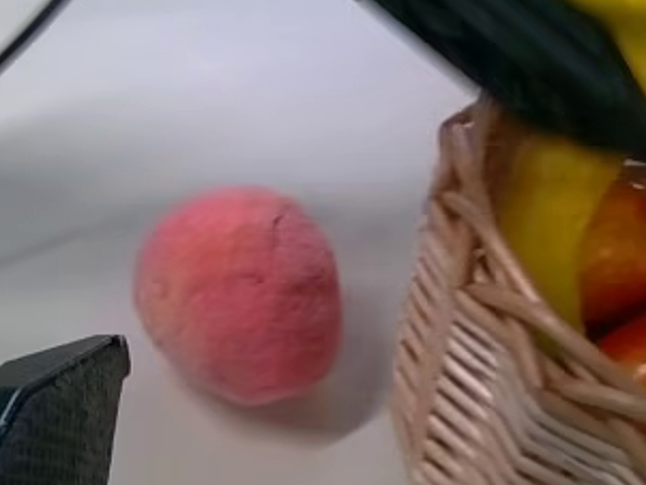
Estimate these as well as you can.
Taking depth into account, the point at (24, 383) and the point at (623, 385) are 12.3 cm apart.
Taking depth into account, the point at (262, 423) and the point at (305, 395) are 1.8 cm apart.
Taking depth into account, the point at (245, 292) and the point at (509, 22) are 11.0 cm apart.
